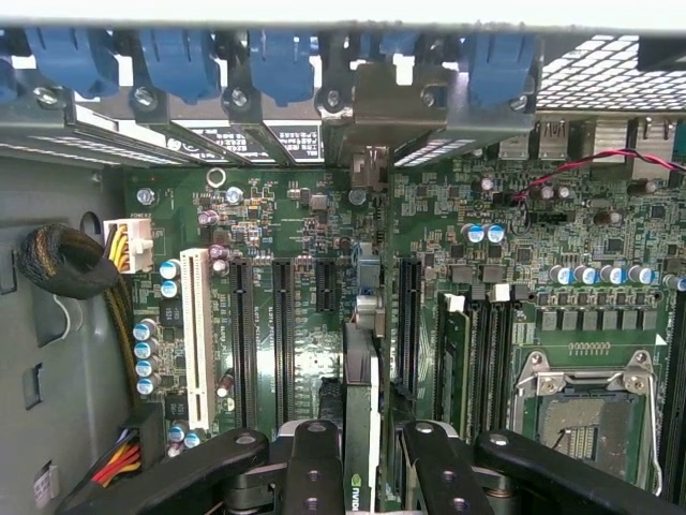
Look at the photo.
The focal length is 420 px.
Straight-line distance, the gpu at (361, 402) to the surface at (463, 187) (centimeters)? Around 11.8 centimeters
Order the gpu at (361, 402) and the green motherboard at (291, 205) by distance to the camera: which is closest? The gpu
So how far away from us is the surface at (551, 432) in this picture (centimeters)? Around 22.1 centimeters
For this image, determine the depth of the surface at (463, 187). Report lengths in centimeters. Around 20.3 centimeters
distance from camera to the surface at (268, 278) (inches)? Around 8.1 inches
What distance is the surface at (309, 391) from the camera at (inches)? Around 8.4 inches
